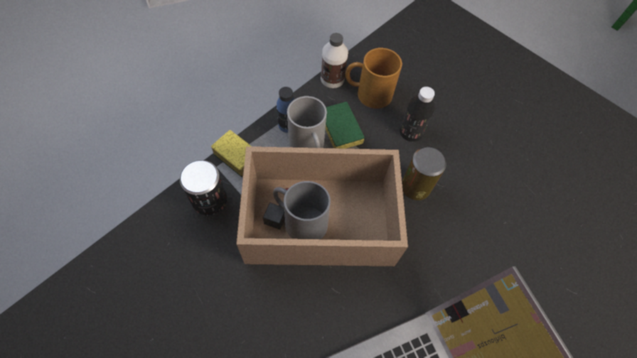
**Okay, point (248, 342) versus point (234, 161): which one's closer to the camera?**
point (248, 342)

**Okay, point (188, 174) versus the mug at (306, 117): which one's closer to the camera?**
point (188, 174)

**i need the depth for the bottle at (284, 107)**
92.0 centimeters

**How much distance separates the camera from the sponge at (231, 151)?**
92.9 centimeters

**Work out how far point (269, 197) is from the camera's viewpoint.**
91.9 centimeters

**Between point (269, 313) and point (340, 112), what's closest to the camera?**
point (269, 313)

**Range to point (396, 97)?**
106.1 centimeters

**Give an estimate of the distance between the sponge at (231, 151) and the bottle at (284, 107).**
14.8 centimeters

